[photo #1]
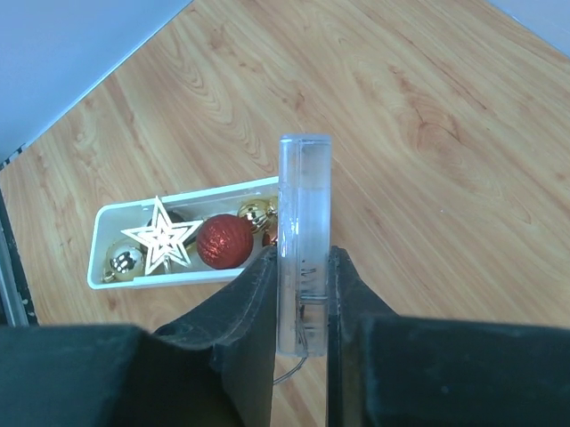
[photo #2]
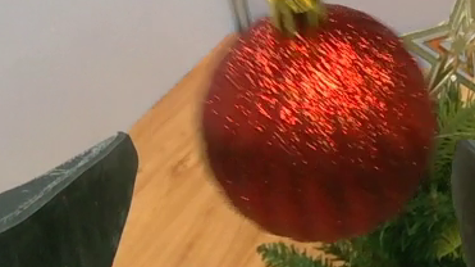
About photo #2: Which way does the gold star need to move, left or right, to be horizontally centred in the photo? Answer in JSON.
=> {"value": "left"}
